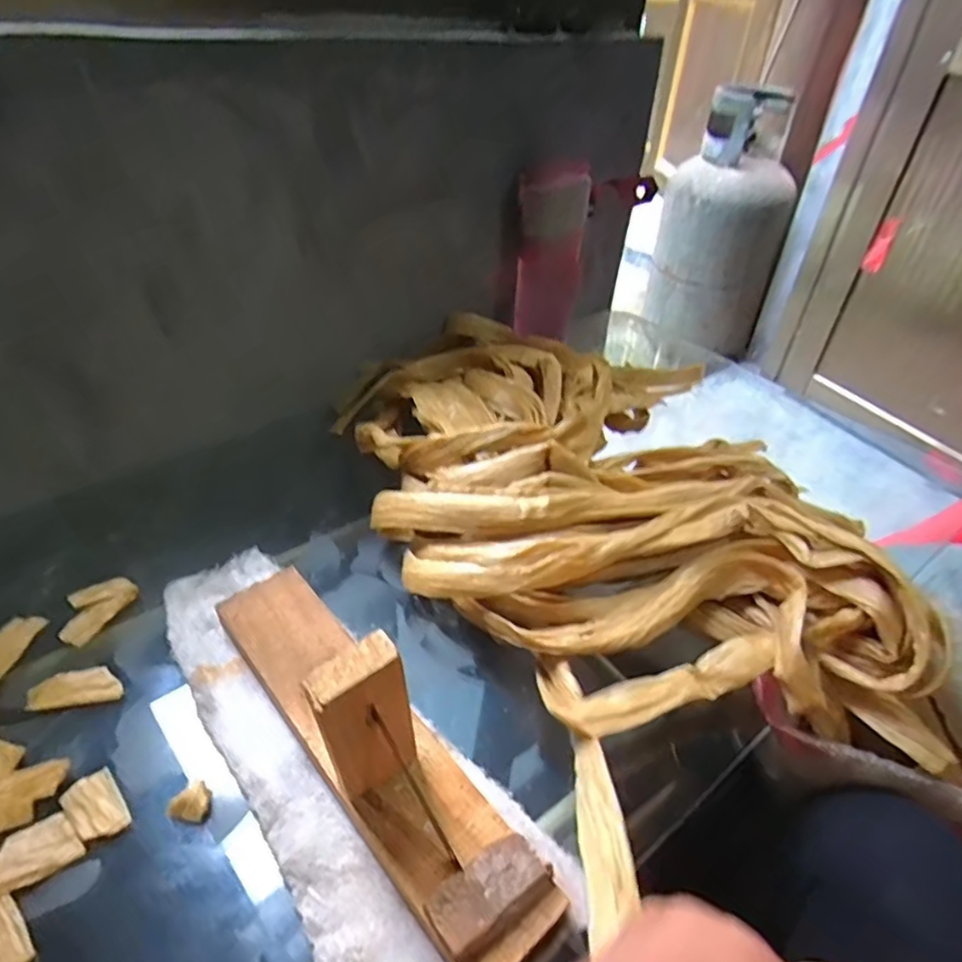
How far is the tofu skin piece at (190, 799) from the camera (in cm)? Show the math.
Opposite edges: (169, 802), (212, 802)
Physical size ≈ 2.3 cm
Size in the image = 212 − 169 = 43 px
Focal length ≈ 620 px
Depth = focal length × physical size ÷ size in the image = 620 × 2.3 ÷ 43 = 33.2 cm
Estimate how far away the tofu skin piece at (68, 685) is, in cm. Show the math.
Opposite edges: (26, 697), (121, 682)
Physical size ≈ 6.1 cm
Size in the image = √((121 − 26)² + (697 − 682)²) = 96 px
Depth = focal length × physical size ÷ size in the image = 620 × 6.1 ÷ 96 = 39.4 cm
